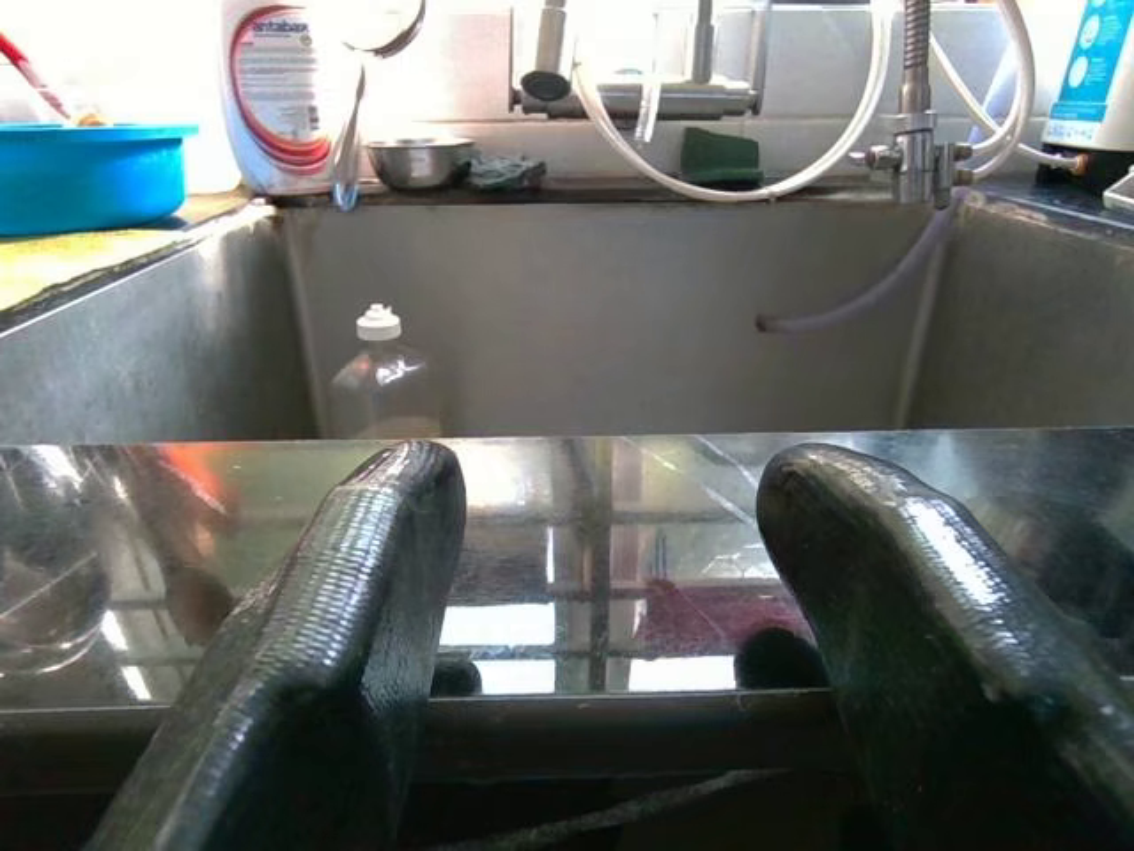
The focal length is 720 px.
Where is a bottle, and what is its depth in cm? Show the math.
Pixel: (383, 394)
Endpoints: (341, 371), (431, 371)
Size in the image = 431 - 341 = 90 px
Real size ~ 6.2 cm
Depth = focal length * real size / size in the image = 720 * 6.2 / 90 = 49.6 cm
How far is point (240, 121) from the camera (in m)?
0.497
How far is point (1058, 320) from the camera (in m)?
0.426
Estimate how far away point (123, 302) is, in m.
0.333
